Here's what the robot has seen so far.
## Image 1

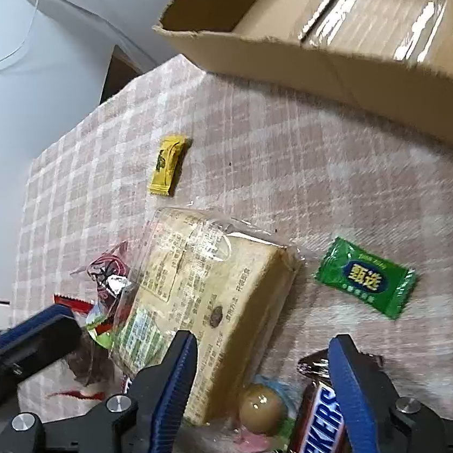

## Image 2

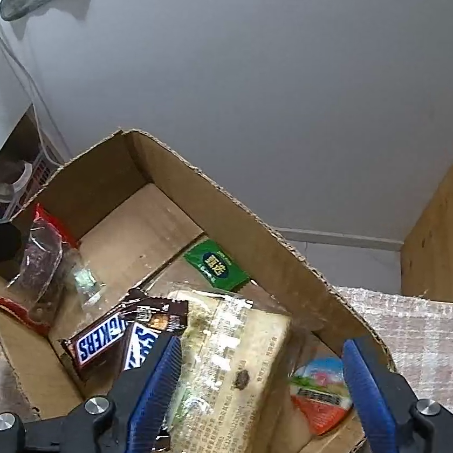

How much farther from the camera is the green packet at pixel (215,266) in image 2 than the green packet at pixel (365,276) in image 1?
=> 3.3in
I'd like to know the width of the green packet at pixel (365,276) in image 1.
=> approximately 0.9in
